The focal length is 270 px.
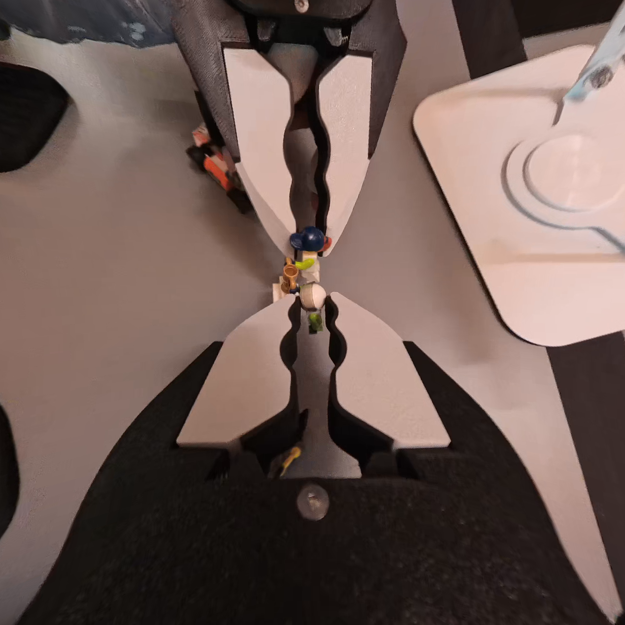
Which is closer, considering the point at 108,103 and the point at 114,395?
the point at 114,395

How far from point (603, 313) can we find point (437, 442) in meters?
0.198

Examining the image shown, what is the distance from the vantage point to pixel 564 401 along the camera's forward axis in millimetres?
169

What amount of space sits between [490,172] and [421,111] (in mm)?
82

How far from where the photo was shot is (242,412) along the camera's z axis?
0.070 meters

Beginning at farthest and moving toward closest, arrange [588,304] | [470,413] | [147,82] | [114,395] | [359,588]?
[147,82], [114,395], [588,304], [470,413], [359,588]

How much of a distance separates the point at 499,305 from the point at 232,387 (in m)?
0.189

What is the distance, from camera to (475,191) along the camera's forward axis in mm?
207

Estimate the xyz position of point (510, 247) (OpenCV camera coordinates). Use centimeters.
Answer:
(14.4, -4.7, 19.3)

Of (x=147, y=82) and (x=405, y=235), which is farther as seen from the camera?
(x=147, y=82)

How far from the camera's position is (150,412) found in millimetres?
70

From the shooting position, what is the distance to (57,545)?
0.194 m

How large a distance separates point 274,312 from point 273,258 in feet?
0.402

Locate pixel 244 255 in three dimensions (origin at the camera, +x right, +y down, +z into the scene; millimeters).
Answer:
(-58, -49, 228)

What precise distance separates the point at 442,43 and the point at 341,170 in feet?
0.772

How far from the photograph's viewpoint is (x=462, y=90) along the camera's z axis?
0.230 m

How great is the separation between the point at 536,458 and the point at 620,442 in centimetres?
4.9

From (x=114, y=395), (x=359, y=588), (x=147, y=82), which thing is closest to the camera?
(x=359, y=588)

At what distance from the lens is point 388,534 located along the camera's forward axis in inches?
1.77

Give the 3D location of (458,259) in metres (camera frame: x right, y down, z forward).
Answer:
(0.110, -0.040, 0.201)

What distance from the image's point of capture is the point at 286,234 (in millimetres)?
144

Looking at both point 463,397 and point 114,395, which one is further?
point 114,395

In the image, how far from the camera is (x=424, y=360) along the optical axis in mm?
87
